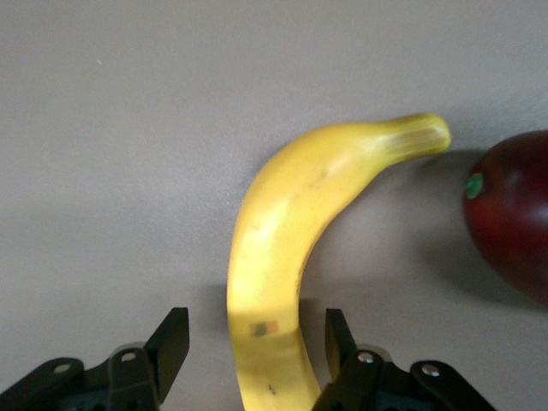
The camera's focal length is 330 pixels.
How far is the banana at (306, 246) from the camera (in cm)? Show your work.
Actual size ≈ 12.1 cm
Opposite edges: (238, 379), (371, 123)
Size in pixels = √((371 - 238)² + (379 - 123)²) = 288 px
Distance = focal length × actual size / size in pixels = 330 × 12.1 / 288 = 13.9 cm
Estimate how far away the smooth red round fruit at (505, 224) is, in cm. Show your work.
Actual size ≈ 5.1 cm
Opposite edges: (505, 139), (505, 279)
Size in pixels = 279 - 139 = 140 px
Distance = focal length × actual size / size in pixels = 330 × 5.1 / 140 = 12.0 cm
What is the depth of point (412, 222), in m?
0.16
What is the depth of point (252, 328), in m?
0.14
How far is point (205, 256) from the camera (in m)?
0.18
